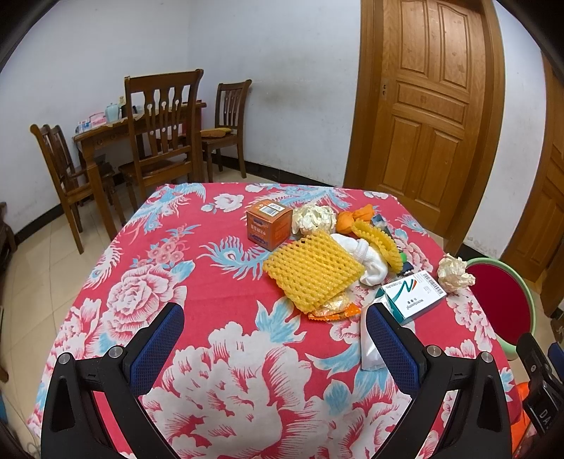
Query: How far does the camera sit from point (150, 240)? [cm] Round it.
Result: 29 centimetres.
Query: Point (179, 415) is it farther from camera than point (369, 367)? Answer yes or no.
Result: No.
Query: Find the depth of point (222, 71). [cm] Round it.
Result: 160 centimetres.
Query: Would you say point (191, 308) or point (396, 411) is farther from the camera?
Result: Point (191, 308).
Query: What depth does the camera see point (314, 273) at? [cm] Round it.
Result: 21 centimetres.
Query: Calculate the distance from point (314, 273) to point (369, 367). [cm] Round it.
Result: 11 centimetres.
